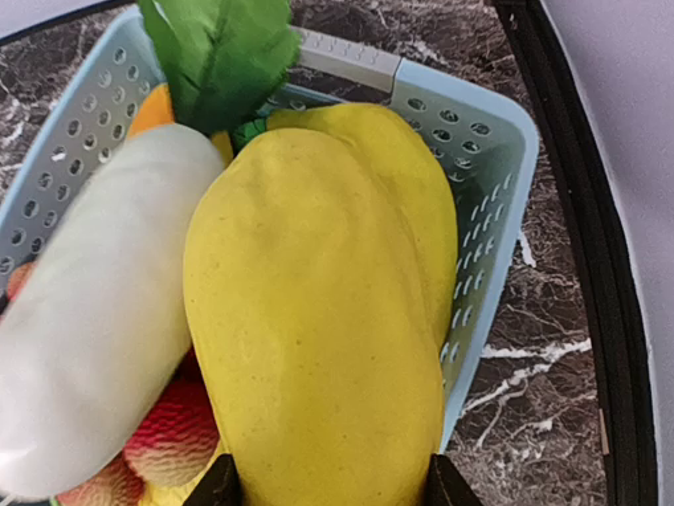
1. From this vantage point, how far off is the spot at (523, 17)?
Around 0.305 m.
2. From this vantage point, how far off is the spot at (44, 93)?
Around 0.280 m.
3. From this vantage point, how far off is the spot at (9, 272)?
Around 0.178 m.
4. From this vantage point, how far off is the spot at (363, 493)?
Around 0.076 m.
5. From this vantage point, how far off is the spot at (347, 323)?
Around 0.085 m.
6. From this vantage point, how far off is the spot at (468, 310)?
Around 0.168 m.
